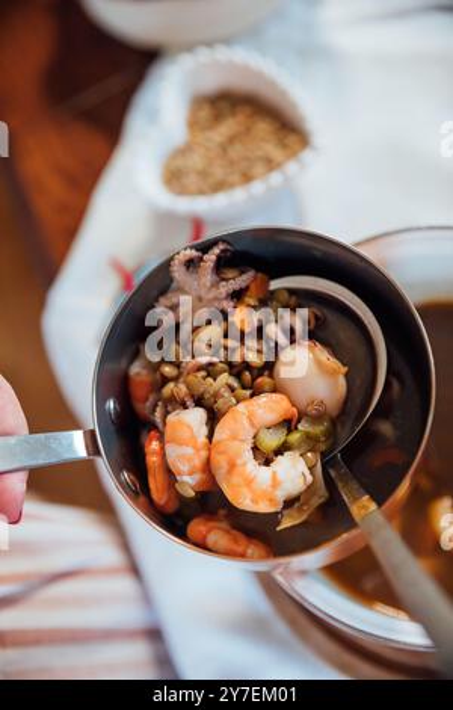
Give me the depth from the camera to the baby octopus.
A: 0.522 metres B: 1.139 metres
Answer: A
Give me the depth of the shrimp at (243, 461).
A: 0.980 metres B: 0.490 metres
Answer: B
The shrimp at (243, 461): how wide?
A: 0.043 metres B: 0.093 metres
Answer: A
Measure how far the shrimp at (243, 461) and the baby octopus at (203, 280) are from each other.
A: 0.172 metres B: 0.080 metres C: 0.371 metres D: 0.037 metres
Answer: B
